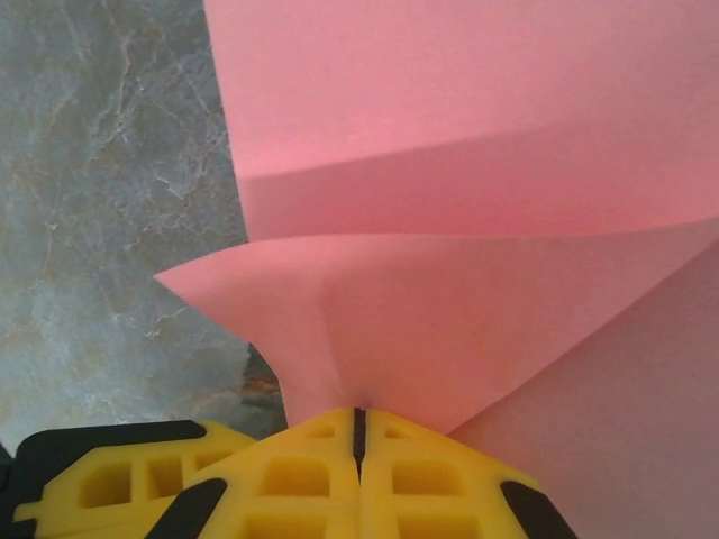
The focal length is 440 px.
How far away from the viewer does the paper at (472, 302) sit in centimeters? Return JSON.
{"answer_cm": 7.5}
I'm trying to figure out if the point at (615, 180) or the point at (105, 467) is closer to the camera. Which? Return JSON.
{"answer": "point at (615, 180)"}
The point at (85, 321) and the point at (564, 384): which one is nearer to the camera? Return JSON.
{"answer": "point at (564, 384)"}
